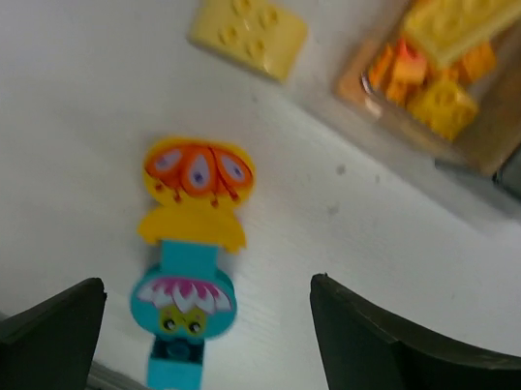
Prompt: Which vertical edge of the picture, right or left, is nearest to the yellow block located at (171, 223)?
Response: Left.

Prompt: If the image were rotated 180 degrees, which side would the yellow block located at (171, 223) be on, right or left?
Response: Right.

Prompt: In a y-up frame laid over the photo, is the y component of the offset vector from the yellow block located at (171, 223) toward the yellow lego brick located at (260, 34) negative or positive?
Response: Positive.

